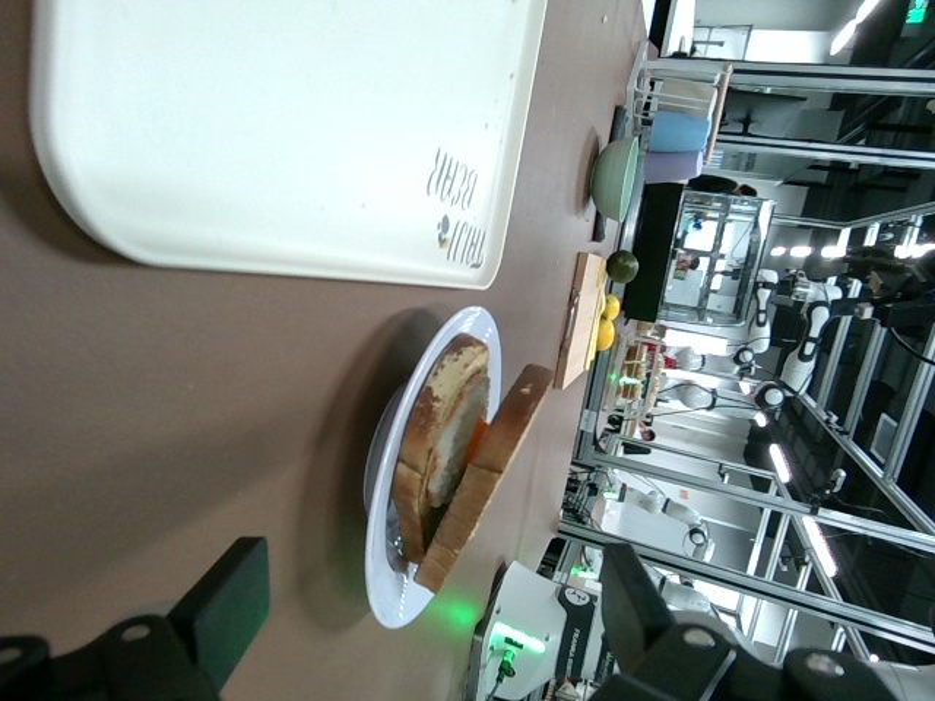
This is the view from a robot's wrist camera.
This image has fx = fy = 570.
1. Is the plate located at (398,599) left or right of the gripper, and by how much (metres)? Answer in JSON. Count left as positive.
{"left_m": 0.038}
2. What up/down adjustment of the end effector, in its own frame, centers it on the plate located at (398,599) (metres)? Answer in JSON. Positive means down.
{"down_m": 0.112}
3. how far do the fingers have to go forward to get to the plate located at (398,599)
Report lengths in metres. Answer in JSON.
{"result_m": 0.191}
